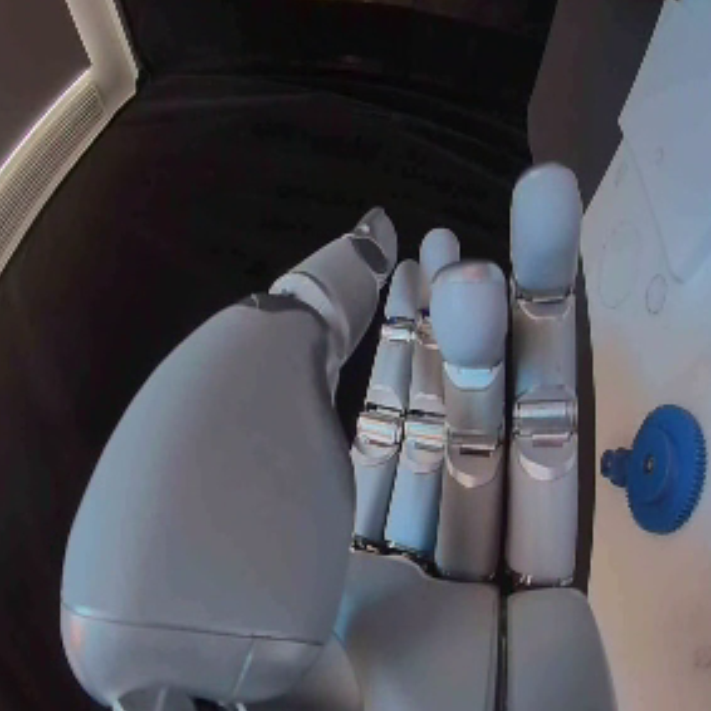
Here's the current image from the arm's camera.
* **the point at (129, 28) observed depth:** 94.7 centimetres
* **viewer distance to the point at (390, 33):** 90.8 centimetres
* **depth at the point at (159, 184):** 88.4 centimetres
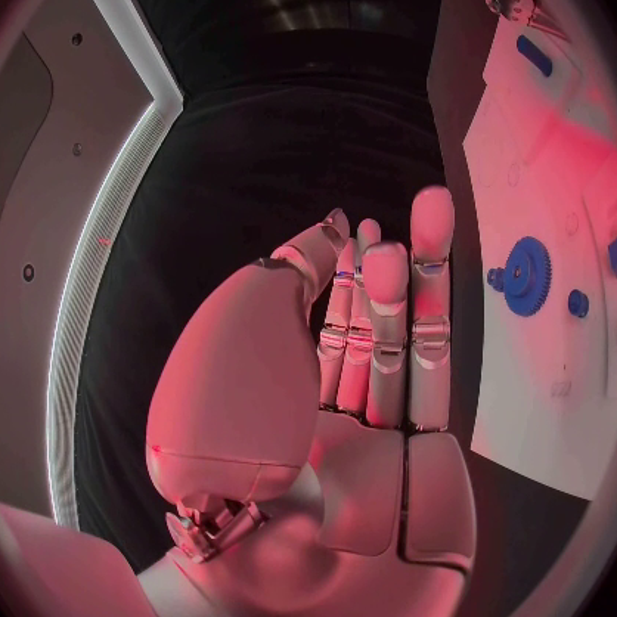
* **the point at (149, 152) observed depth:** 89.3 centimetres
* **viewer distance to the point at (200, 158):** 82.4 centimetres
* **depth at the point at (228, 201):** 74.5 centimetres
